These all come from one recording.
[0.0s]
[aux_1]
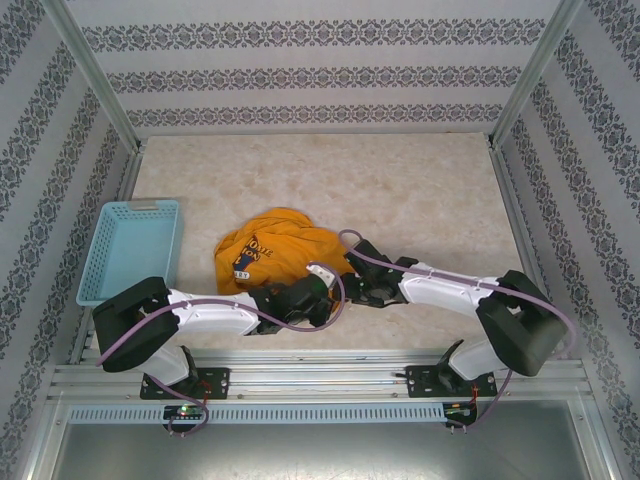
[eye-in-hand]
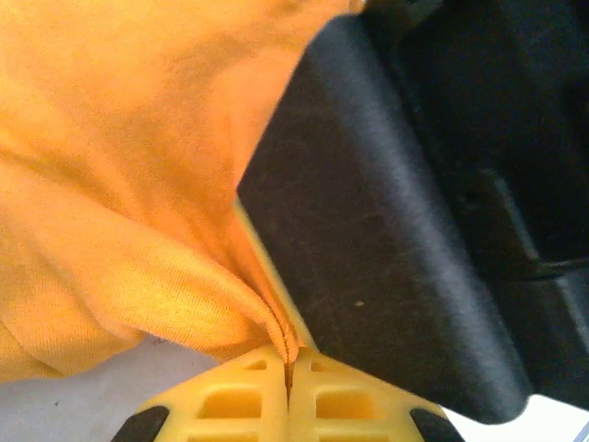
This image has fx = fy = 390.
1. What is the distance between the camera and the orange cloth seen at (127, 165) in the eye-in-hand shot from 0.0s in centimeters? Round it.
12
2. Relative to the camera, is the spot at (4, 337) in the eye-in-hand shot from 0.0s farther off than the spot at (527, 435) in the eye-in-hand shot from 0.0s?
No
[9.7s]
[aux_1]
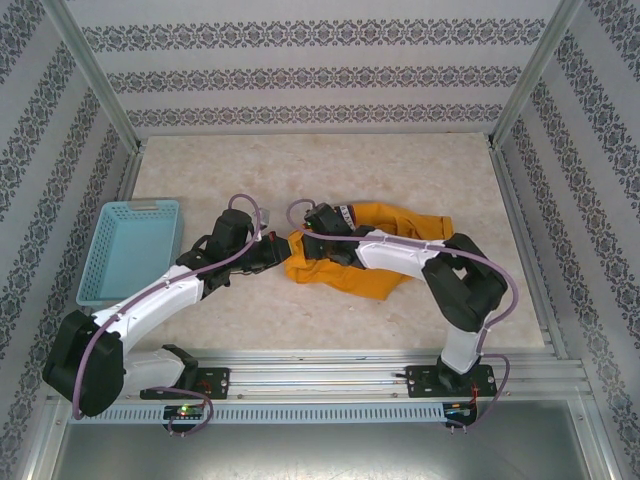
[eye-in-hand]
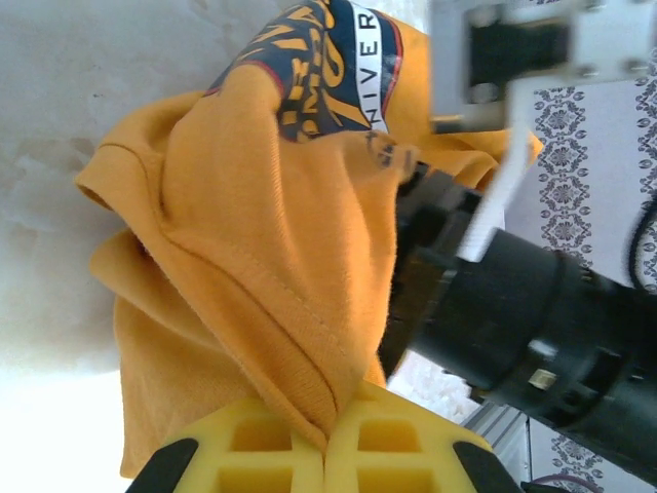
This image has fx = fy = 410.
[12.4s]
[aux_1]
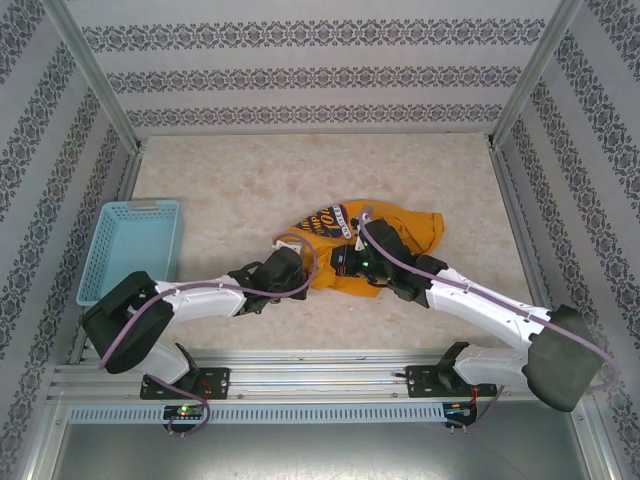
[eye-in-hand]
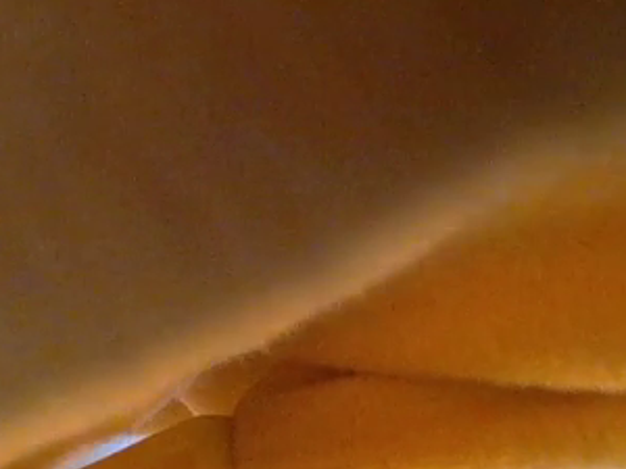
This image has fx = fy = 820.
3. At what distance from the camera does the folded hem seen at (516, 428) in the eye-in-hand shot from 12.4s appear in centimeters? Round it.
7
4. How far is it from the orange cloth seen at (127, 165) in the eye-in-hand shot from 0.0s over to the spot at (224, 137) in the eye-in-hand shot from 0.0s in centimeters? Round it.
3
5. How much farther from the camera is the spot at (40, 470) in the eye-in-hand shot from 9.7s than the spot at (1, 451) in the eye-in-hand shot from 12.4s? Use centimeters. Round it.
10
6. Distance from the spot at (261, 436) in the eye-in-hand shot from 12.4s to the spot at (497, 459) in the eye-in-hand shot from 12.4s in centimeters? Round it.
2
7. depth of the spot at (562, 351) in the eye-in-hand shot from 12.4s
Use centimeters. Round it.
7
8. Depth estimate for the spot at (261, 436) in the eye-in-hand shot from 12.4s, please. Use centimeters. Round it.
8
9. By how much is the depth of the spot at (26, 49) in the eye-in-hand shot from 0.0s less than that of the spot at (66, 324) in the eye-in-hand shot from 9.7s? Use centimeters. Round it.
6
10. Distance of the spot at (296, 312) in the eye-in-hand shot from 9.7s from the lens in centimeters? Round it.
8
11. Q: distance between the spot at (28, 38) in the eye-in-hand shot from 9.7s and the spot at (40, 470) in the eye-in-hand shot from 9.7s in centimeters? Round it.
18
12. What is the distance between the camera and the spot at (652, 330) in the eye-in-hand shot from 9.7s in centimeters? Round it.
12
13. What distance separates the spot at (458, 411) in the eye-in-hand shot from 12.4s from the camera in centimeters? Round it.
8
